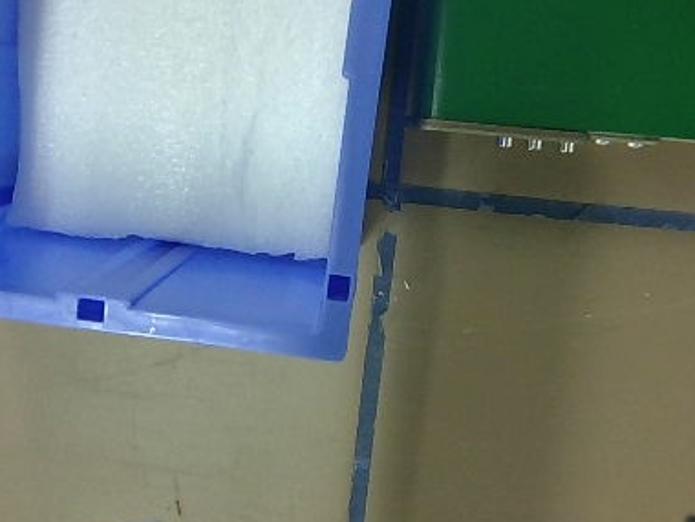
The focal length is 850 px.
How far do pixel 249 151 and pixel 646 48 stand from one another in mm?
192

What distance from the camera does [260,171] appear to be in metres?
0.425

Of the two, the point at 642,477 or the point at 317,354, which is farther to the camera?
the point at 642,477

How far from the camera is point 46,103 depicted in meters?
0.420

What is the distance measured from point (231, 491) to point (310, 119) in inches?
8.61

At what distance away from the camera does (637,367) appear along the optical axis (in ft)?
1.546

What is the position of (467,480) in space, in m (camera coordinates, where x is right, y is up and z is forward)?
(0.068, -0.124, 0.485)

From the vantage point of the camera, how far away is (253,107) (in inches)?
16.51

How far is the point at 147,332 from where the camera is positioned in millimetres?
331

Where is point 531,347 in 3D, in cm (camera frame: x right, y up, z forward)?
(10.2, -4.7, 47.0)

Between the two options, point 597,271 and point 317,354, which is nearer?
point 317,354

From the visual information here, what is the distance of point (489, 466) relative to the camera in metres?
0.483

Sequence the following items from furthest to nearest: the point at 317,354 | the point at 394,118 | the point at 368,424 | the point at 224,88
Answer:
the point at 368,424, the point at 394,118, the point at 224,88, the point at 317,354

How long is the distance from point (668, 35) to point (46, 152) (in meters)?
0.300

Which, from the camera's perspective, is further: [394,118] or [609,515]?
[609,515]

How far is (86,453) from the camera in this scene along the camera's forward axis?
487mm

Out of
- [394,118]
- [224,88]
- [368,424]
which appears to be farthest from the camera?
[368,424]

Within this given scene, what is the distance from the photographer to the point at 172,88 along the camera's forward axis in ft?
1.373

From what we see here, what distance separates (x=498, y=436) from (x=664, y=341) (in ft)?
0.347

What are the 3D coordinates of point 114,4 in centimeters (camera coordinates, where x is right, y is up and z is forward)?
(-11.4, 12.5, 41.2)

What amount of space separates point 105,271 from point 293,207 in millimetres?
103

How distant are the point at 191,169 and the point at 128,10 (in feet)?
0.272

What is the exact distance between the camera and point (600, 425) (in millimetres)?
477
